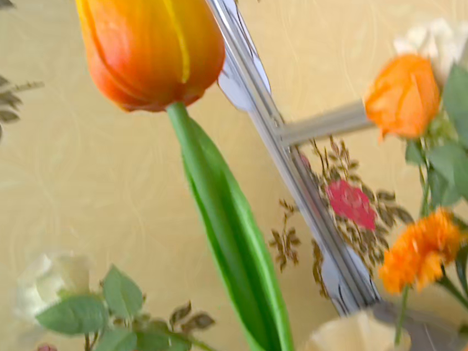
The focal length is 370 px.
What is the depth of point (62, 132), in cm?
58.7
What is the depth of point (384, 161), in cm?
60.5
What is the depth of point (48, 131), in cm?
57.7
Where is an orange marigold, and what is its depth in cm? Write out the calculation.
Location: (426, 247)
Edges: (386, 289), (453, 222)
Apparent size = sqrt((453 - 386)^2 + (289 - 222)^2) = 95 px
Real size: about 6.6 cm
Distance = focal length * real size / apparent size = 370 * 6.6 / 95 = 25.7 cm
